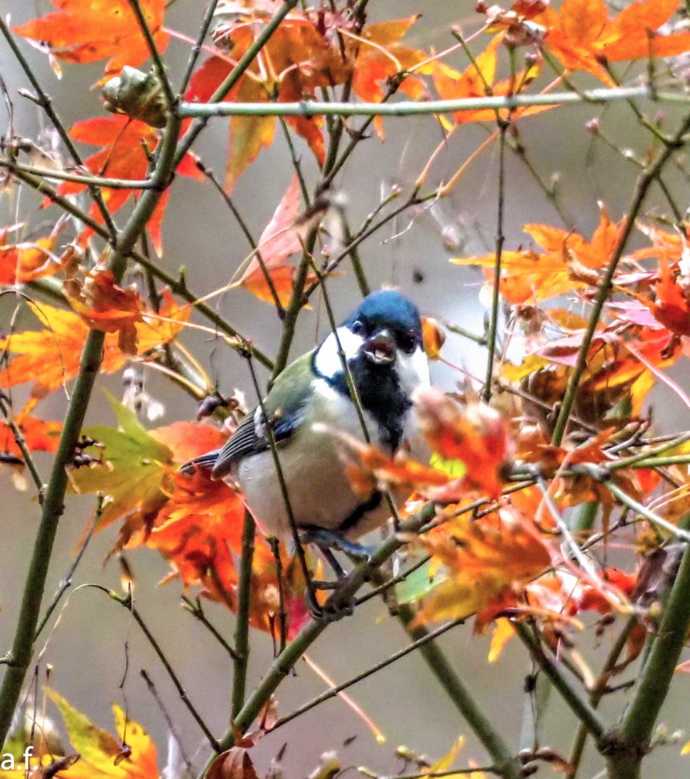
Between the bird near (315, 422) and the green branch near (145, 263), the distance is 8.9 centimetres.
From the spot at (655, 542) to the spot at (609, 53) it is 16.0 centimetres.
For the spot at (614, 19) versus the bird near (315, 422), closer to the camera is the spot at (614, 19).
The camera is separated from the green branch near (145, 263) by 52.6 centimetres.
